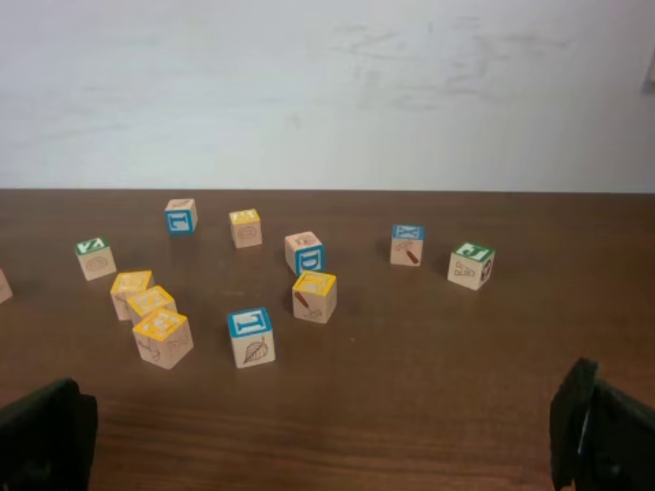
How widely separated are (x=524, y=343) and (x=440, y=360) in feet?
0.245

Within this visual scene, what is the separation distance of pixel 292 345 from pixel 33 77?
52.9cm

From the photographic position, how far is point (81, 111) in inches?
23.36

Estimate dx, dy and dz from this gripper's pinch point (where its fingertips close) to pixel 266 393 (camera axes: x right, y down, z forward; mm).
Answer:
(-37, 71, 218)

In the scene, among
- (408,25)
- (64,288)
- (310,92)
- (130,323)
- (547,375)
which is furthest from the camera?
(310,92)

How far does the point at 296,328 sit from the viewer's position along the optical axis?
0.376m

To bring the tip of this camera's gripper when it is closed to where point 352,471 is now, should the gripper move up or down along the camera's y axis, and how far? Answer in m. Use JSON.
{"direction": "down", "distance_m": 0.099}

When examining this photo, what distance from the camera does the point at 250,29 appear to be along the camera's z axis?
53.4 cm

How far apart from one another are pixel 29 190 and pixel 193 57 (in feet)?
1.130

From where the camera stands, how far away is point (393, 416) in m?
0.296

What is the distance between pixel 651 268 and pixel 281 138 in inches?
17.61

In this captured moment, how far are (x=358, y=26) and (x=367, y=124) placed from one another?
0.394 ft

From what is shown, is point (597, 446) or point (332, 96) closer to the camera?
point (597, 446)

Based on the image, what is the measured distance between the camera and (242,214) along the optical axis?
0.494 meters

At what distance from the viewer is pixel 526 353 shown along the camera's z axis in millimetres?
351

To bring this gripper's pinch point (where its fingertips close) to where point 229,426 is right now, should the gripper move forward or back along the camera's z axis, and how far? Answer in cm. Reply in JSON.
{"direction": "forward", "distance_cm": 19.3}

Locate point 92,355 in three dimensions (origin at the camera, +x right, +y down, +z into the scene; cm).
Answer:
(-19.0, 8.9, 34.5)

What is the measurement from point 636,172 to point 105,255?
26.61 inches

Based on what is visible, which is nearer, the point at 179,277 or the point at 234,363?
the point at 234,363

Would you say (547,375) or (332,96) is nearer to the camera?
(547,375)

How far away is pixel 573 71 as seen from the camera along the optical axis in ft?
1.811

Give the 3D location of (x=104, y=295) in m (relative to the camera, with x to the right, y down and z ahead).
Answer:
(-0.217, 0.048, 0.416)

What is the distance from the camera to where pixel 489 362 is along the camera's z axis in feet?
1.125

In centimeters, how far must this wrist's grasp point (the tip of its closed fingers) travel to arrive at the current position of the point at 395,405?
22.8

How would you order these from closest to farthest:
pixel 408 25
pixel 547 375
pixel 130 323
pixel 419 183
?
pixel 547 375, pixel 130 323, pixel 408 25, pixel 419 183

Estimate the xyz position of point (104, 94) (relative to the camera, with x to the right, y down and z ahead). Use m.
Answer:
(-0.304, -0.205, 0.581)

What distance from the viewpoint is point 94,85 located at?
1.887 feet
